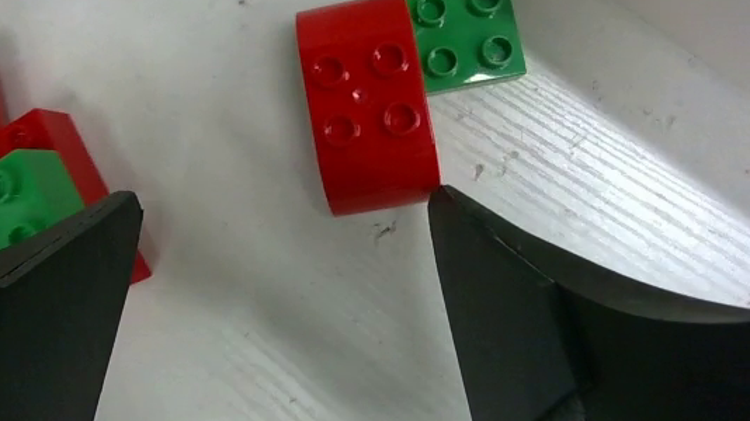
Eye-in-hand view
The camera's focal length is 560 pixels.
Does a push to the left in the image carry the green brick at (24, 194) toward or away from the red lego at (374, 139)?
away from
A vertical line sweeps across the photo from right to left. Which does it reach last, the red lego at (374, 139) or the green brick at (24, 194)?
the green brick
